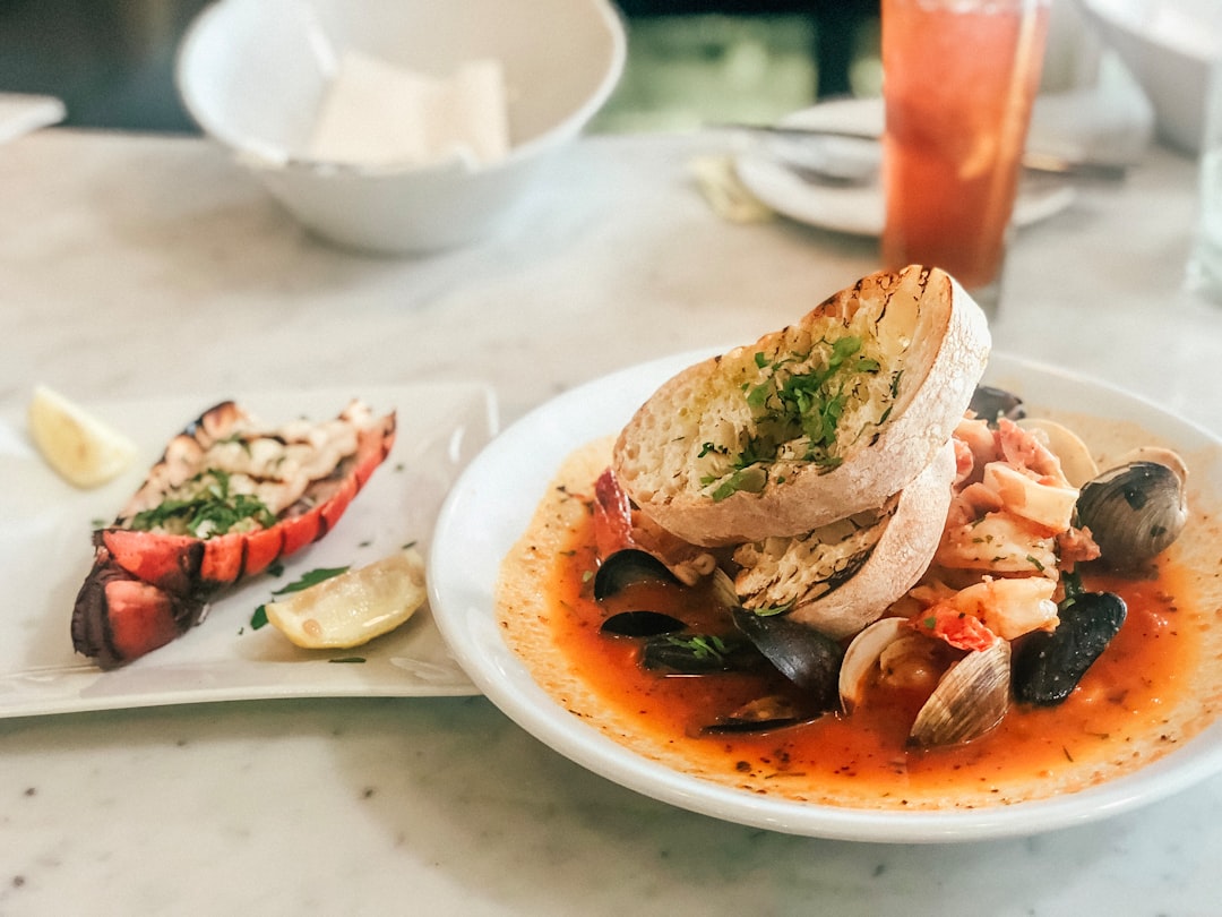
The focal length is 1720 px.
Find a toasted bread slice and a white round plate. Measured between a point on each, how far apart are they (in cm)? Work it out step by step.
Toasted bread slice: at (808, 412), depth ≈ 52.7 cm
White round plate: at (867, 195), depth ≈ 82.3 cm
Difference across the image ≈ 12.8 cm
Depth difference = 82.3 - 52.7 = 29.6 cm
Total distance = √(difference across the image² + depth difference²) = √(12.8² + 29.6²) = 32.2 cm
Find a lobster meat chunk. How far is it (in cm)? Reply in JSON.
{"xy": [218, 521], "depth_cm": 59.9}
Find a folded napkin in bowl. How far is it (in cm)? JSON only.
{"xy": [411, 113], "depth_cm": 85.7}
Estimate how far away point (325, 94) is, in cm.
89.5
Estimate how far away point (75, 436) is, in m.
0.638
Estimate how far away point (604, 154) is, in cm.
92.3
